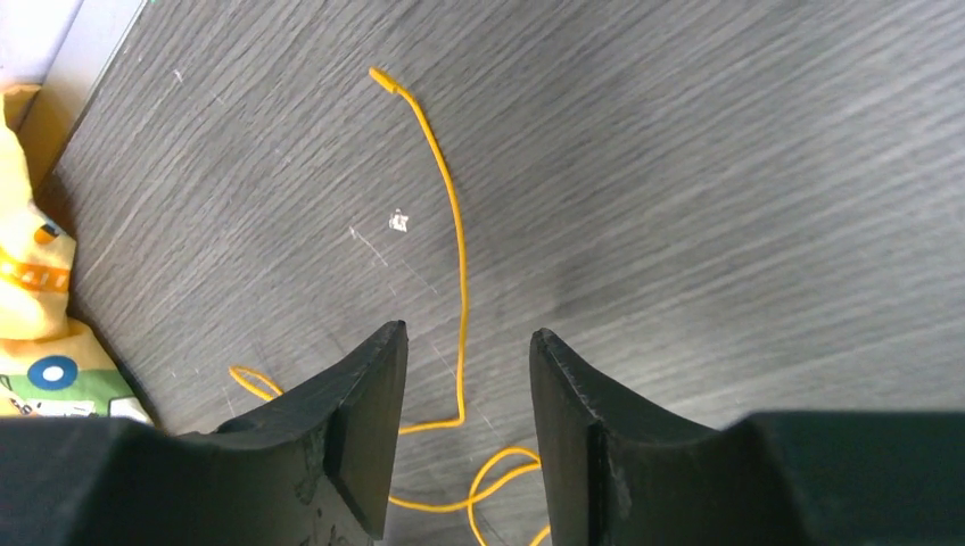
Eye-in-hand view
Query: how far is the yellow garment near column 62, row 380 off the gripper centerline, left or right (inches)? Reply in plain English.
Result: Laterally, the yellow garment near column 62, row 380 lies away from the gripper tips by 8.1 in to the left.
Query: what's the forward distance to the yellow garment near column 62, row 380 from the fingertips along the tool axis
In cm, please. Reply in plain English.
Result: Along the gripper's pointing direction, the yellow garment near column 62, row 380 lies ahead of the fingertips by 3.7 cm.
